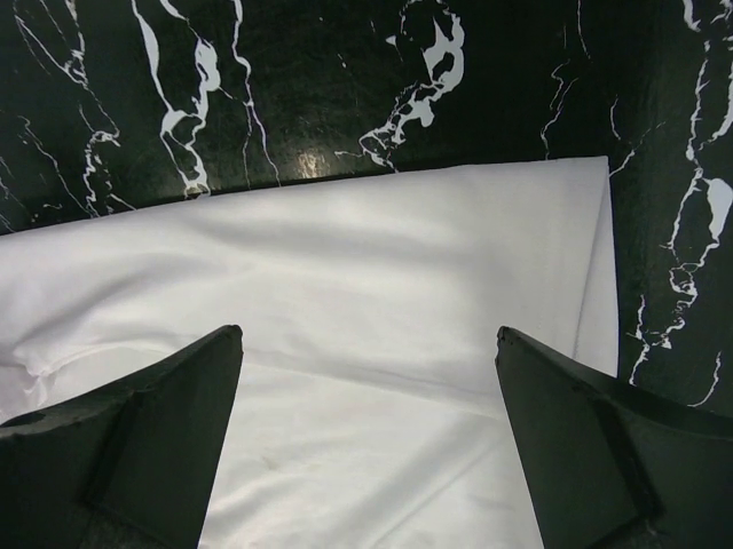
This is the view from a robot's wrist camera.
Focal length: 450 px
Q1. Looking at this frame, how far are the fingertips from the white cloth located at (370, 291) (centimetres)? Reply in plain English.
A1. Straight-line range from the fingertips to the white cloth located at (370, 291): 9.2 cm.

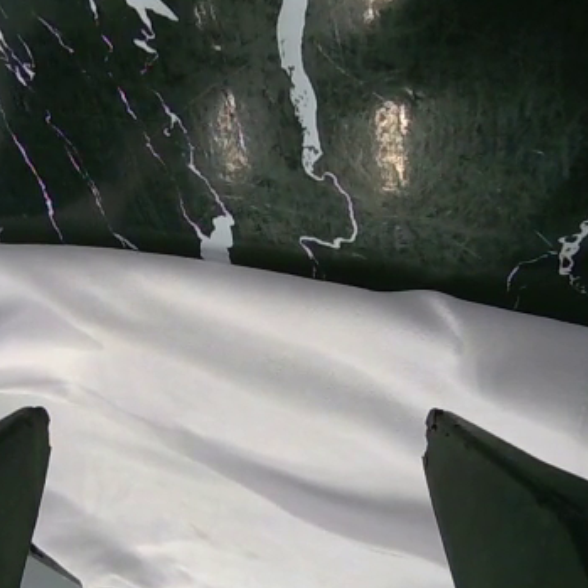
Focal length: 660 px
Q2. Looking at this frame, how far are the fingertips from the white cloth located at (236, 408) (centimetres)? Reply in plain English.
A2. Straight-line range from the fingertips to the white cloth located at (236, 408): 8.4 cm.

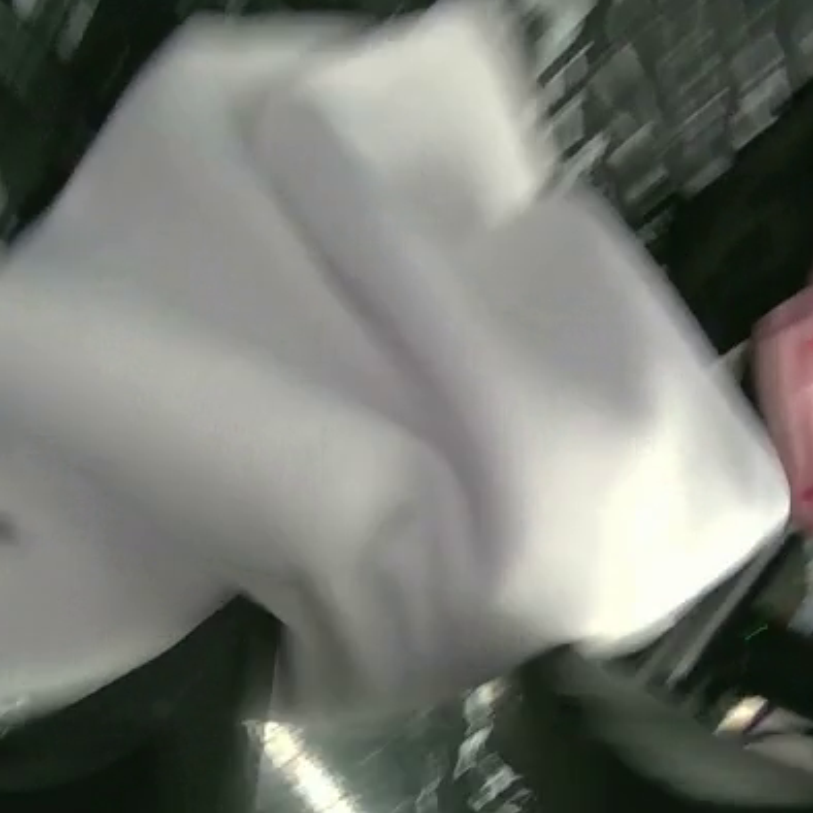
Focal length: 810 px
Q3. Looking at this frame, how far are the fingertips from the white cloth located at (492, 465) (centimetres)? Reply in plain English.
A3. Straight-line range from the fingertips to the white cloth located at (492, 465): 3.6 cm.

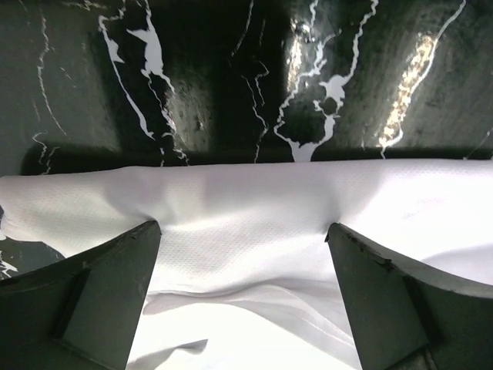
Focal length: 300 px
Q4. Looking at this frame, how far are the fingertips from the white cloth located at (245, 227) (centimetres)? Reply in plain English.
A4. Straight-line range from the fingertips to the white cloth located at (245, 227): 1.2 cm.

